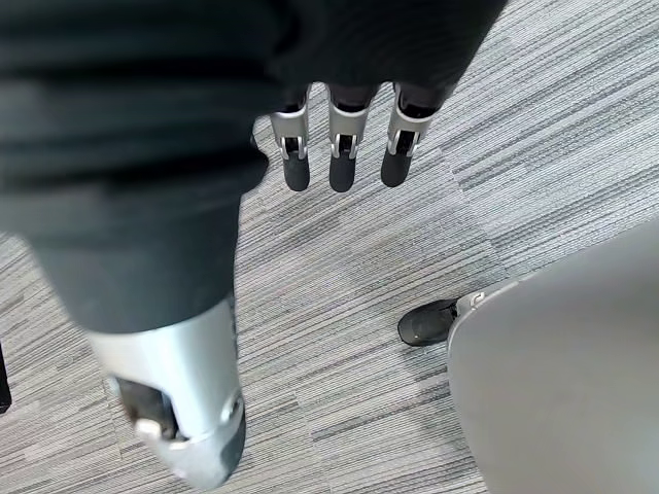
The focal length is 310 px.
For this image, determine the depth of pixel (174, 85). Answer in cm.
Looks like 4.5 cm.

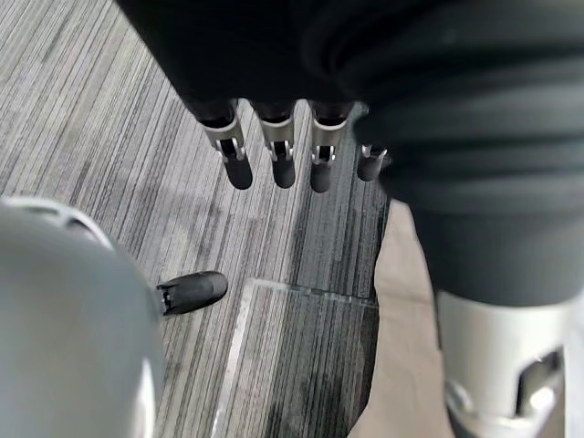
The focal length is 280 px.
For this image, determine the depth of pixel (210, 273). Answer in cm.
Looks like 51.1 cm.

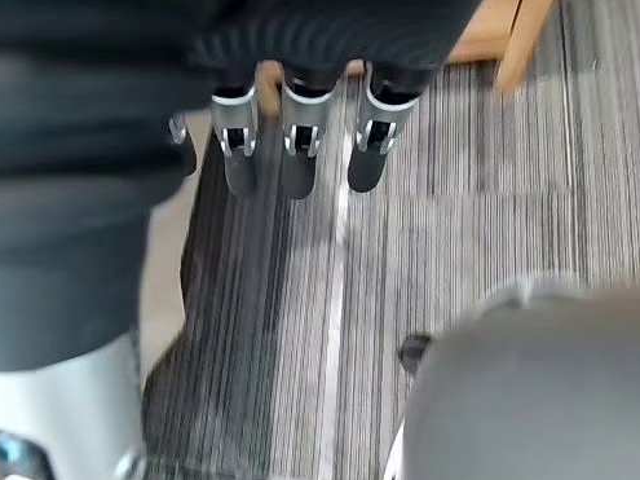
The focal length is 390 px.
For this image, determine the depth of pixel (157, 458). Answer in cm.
Looks like 50.7 cm.

